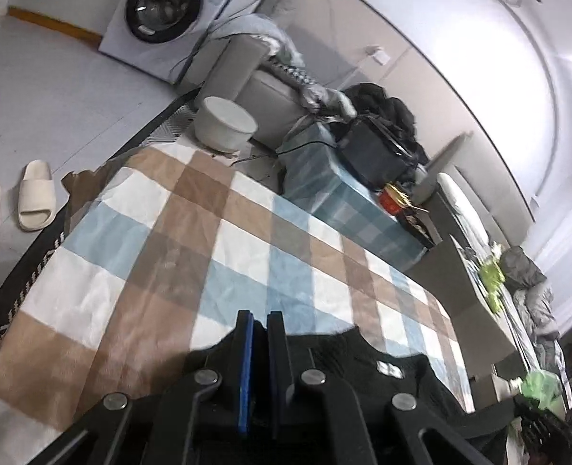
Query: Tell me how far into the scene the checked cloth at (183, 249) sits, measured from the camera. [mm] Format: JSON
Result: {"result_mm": 277}
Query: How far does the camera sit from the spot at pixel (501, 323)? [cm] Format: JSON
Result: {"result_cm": 82.2}
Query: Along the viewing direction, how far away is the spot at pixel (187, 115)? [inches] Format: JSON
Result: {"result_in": 57.9}
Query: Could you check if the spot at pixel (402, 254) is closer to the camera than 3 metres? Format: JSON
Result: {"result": true}
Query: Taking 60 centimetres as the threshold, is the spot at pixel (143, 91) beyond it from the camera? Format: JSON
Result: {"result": true}
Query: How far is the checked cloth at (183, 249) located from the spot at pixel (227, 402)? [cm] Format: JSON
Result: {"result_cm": 23.0}
